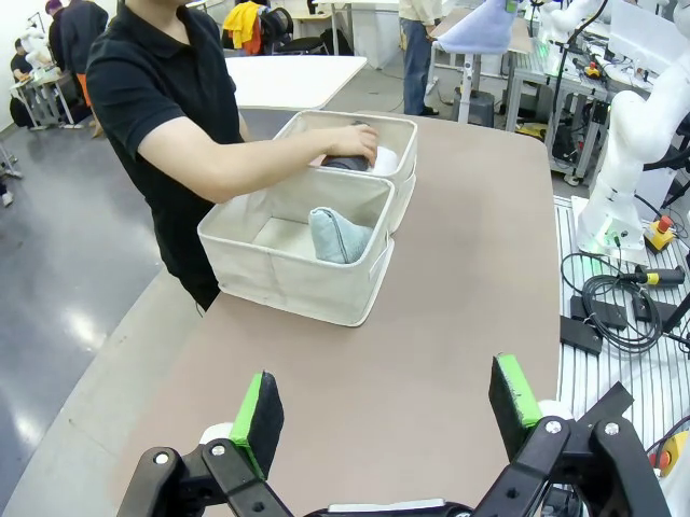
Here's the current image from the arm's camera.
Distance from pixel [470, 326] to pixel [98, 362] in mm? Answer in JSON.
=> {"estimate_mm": 1465}
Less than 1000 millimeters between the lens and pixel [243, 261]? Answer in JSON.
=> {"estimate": true}
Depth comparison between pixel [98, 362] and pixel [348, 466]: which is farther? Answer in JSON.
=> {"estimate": "pixel [98, 362]"}
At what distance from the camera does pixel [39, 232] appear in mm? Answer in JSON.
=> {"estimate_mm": 2024}
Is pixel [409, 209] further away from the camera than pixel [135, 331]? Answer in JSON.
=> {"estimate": false}
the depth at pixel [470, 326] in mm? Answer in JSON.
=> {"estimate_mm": 657}
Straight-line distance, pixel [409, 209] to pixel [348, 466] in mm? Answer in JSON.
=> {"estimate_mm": 585}
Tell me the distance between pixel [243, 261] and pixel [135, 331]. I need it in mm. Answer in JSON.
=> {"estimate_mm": 1216}
